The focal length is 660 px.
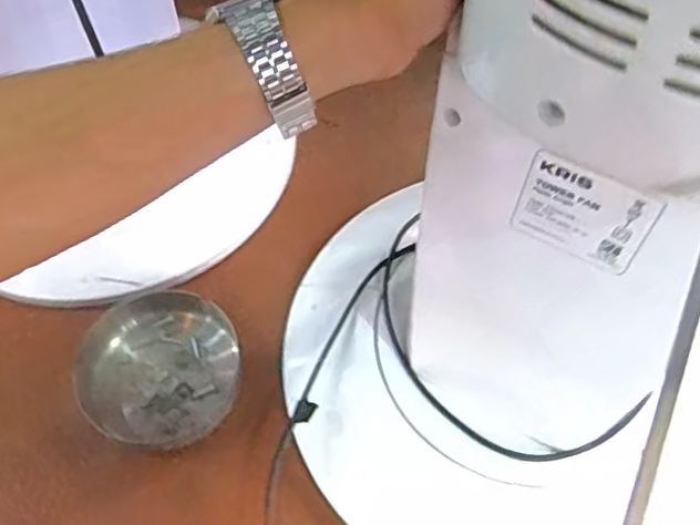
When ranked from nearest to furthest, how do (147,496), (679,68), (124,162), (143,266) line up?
(679,68) < (124,162) < (147,496) < (143,266)

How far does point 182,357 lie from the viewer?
20.23 inches

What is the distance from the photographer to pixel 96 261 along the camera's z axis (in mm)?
534

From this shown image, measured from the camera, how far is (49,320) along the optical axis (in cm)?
53.3

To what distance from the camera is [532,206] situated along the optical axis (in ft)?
1.00

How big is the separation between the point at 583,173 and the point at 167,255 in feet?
1.19

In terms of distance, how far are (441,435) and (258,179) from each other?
26.9cm

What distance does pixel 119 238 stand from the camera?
1.755 feet

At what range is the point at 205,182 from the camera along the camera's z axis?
21.29 inches

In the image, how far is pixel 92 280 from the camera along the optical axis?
53.5cm

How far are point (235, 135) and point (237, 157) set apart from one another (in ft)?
1.00

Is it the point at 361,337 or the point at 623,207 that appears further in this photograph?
the point at 361,337

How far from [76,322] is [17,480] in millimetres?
124

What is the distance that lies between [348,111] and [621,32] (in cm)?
49.8

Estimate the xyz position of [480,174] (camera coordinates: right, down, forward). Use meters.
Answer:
(0.060, -0.041, 0.305)

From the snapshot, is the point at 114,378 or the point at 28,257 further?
the point at 114,378

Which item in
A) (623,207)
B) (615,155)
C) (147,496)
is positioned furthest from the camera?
(147,496)

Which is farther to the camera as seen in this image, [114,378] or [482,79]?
[114,378]

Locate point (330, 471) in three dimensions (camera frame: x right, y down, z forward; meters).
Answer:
(-0.013, 0.143, 0.451)

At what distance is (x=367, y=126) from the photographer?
25.60 inches

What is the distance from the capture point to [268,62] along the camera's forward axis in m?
0.25

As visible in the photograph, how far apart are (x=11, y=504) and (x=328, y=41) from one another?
415 millimetres

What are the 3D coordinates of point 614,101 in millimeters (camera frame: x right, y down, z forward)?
(75, -46, 186)
